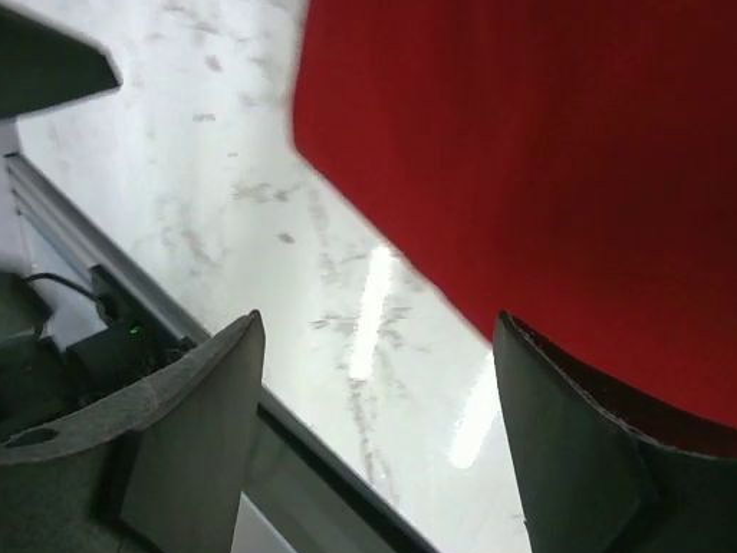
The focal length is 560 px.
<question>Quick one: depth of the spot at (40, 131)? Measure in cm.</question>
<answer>Around 54.0 cm.</answer>
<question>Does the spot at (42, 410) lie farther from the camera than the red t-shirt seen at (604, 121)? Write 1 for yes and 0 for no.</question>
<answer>1</answer>
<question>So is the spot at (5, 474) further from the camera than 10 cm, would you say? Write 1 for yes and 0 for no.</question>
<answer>0</answer>
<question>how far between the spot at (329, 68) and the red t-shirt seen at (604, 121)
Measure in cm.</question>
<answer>Around 11.3 cm.</answer>
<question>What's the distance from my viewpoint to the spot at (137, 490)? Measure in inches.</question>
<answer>Around 3.0 in.</answer>
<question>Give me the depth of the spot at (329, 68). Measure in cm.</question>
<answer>Around 22.6 cm.</answer>
